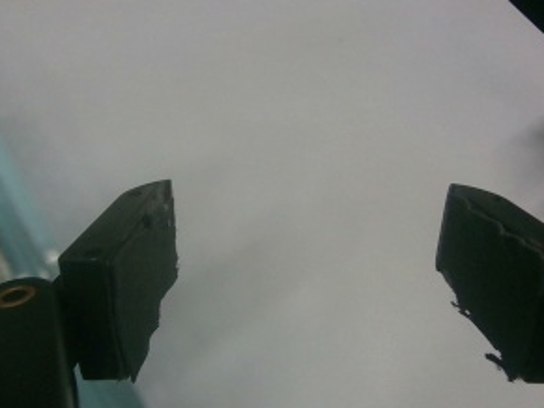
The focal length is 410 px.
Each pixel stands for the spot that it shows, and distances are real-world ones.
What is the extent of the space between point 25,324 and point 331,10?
396 mm

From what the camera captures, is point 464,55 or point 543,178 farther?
point 464,55

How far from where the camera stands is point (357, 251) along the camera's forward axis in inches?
10.62

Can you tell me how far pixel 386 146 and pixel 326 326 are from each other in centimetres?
15.6

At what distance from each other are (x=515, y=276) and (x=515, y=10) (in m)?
0.57

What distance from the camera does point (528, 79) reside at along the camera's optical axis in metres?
0.44

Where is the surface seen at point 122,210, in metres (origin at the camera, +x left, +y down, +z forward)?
(0.030, 0.001, 0.082)

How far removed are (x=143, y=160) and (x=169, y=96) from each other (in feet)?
0.18

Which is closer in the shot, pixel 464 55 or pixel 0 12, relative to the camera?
pixel 0 12

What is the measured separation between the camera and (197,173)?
10.24 inches

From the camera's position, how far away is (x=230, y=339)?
220 mm

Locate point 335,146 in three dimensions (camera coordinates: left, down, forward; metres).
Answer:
(-0.048, -0.043, 0.307)

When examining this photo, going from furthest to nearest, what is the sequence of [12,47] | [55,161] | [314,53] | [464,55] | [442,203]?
[464,55], [314,53], [442,203], [12,47], [55,161]

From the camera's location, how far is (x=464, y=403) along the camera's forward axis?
244 mm

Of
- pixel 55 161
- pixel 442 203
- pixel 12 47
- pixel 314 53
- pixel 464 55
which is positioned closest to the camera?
pixel 55 161

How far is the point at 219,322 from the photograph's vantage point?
0.22 metres

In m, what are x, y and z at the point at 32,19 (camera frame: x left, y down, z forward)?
(0.165, -0.127, 0.276)

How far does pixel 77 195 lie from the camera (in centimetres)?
23.0

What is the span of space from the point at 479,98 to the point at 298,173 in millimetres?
230

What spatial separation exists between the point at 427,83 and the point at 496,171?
10.2 centimetres

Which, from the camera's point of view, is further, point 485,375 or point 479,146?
point 479,146

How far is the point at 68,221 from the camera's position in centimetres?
22.2

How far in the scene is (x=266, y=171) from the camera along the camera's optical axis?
0.28m
